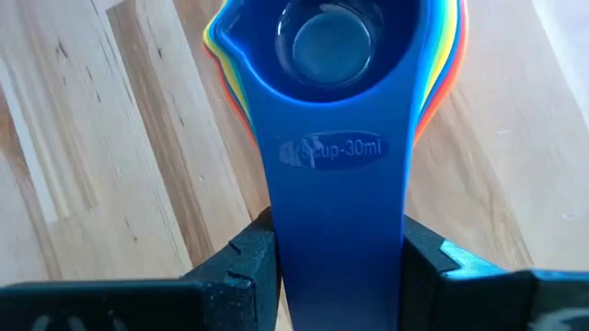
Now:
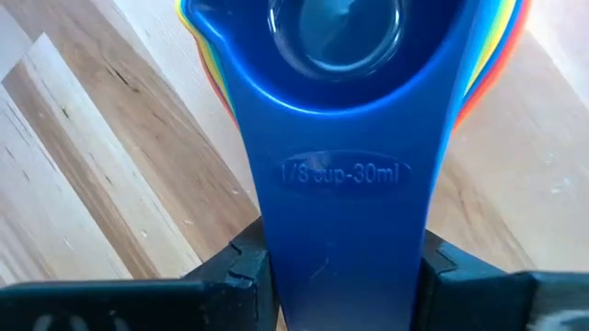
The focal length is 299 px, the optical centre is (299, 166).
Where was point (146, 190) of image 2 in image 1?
[216, 139]
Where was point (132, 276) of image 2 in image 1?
[175, 215]
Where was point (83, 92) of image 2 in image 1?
[183, 39]
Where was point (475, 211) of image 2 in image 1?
[504, 222]
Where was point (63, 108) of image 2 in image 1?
[160, 48]
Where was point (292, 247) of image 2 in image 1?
moved
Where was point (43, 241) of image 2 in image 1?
[94, 163]
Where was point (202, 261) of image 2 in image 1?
[250, 215]
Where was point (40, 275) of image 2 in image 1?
[79, 195]
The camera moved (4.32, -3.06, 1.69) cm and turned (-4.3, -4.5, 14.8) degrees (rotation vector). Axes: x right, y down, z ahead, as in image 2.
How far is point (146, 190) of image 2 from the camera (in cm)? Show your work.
Same point in image 1: (216, 139)
Lens distortion: small
With the camera's turn undone = (216, 139) rotated by (4.3, 4.5, -14.8) degrees = (233, 136)
Shift in x = 233 - 146 = 87 px
Pixels from centre = 233 - 299 = -66 px
Depth = (focal length * move right - pixels from centre * move ahead) / shift = (299 * 4.32 - (-66) * 1.69) / 87 = (1291.68 - (-111.54)) / 87 = 1403.22 / 87 = 16.1 cm
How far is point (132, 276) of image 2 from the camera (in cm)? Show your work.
Same point in image 1: (175, 215)
Lens distortion: small
With the camera's turn undone = (175, 215) rotated by (4.3, 4.5, -14.8) degrees = (216, 217)
Shift in x = 216 - 132 = 84 px
Pixels from centre = 216 - 299 = -83 px
Depth = (focal length * move right - pixels from centre * move ahead) / shift = (299 * 4.32 - (-83) * 1.69) / 84 = (1291.68 - (-140.27)) / 84 = 1431.95 / 84 = 17.0 cm
